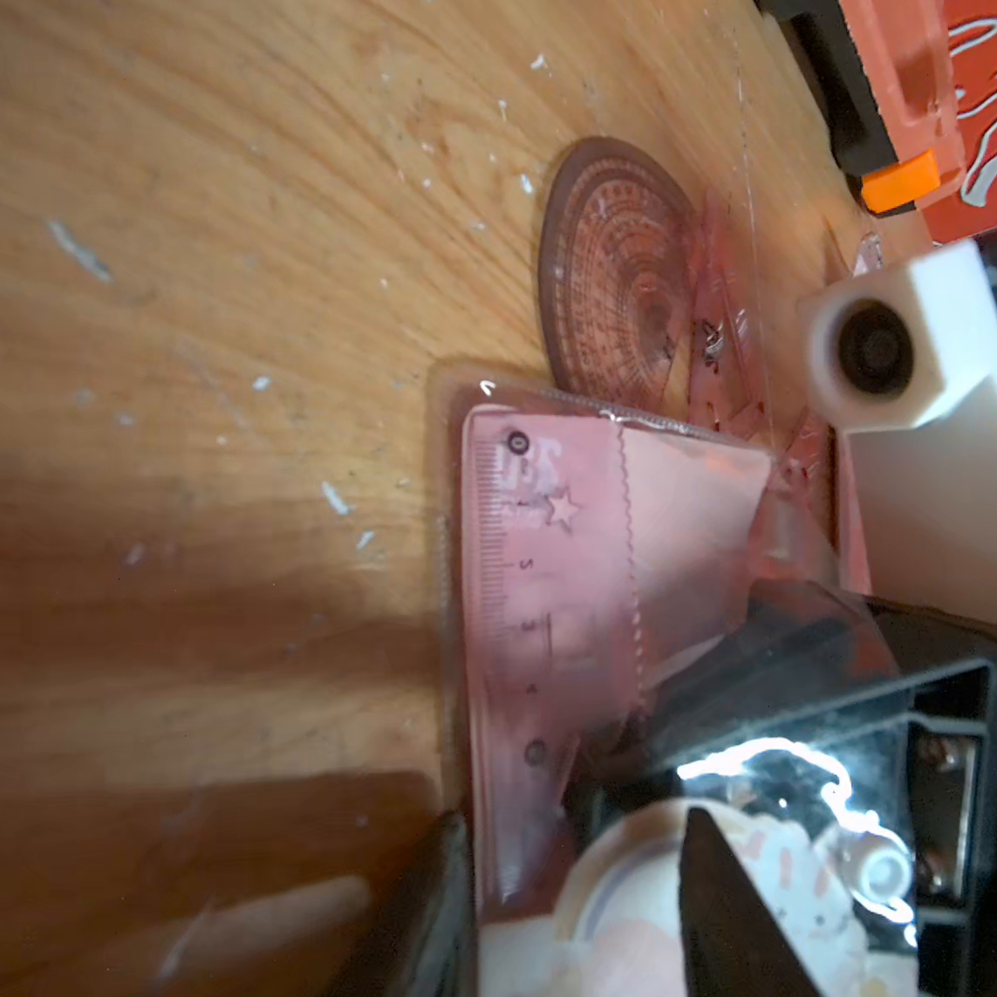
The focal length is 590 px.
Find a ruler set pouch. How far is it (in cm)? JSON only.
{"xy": [577, 550], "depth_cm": 12.0}
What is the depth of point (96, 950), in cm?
6.2
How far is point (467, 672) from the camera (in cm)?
10.2
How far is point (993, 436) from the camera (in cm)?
12.0
